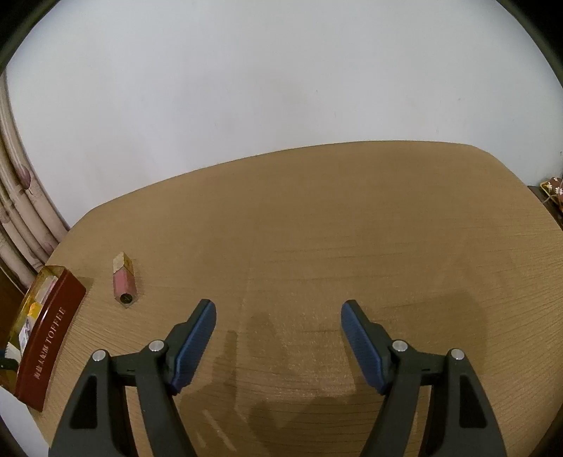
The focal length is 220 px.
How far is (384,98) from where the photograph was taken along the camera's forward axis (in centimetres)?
30.9

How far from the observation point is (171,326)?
0.191m

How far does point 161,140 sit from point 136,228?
8.25 inches

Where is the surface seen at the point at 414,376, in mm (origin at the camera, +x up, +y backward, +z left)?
(-47, -54, -47)

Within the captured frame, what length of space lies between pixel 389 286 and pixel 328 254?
2.78 inches

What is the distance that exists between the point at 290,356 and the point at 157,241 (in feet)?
0.889

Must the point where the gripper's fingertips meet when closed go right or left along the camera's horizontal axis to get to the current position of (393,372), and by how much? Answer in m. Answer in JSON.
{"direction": "right", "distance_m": 0.041}

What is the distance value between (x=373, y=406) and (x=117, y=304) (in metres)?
0.309

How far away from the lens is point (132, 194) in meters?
0.495

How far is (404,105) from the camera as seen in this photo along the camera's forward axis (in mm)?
313

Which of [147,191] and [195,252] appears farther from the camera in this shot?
[147,191]

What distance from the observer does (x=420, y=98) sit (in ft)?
0.969

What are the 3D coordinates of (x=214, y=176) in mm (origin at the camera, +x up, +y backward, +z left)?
(132, -413, 132)

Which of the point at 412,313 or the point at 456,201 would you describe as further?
the point at 456,201

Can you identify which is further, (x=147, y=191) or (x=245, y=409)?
(x=147, y=191)

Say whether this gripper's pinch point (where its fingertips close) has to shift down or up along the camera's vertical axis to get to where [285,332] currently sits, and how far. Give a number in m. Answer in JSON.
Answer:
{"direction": "down", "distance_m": 0.039}

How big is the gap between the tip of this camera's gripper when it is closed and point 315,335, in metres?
0.059

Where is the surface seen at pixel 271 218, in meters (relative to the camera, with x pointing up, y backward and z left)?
(0.031, -0.283, 0.011)

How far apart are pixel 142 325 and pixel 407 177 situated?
41.1 cm

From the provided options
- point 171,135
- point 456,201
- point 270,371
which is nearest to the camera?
point 270,371

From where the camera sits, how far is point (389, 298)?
6.71 inches

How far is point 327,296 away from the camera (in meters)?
0.187

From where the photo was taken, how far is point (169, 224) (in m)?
0.333

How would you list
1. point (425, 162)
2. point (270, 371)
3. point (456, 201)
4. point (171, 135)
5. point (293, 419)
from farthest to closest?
1. point (171, 135)
2. point (425, 162)
3. point (456, 201)
4. point (270, 371)
5. point (293, 419)

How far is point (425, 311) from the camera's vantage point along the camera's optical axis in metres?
0.152

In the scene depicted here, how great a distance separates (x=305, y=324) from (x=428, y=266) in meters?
0.135

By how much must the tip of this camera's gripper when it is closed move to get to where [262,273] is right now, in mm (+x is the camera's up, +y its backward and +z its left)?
(4, -92, 19)
